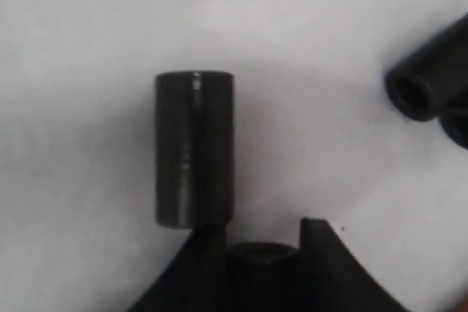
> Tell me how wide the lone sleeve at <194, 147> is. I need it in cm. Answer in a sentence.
It measures about 1.7 cm.
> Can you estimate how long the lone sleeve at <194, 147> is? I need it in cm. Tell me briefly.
Looks like 3.3 cm.
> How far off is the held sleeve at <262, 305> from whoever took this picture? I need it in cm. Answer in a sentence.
It's roughly 10.3 cm from the lens.
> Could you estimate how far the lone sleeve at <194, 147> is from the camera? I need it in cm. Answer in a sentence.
I'd say 10.5 cm.
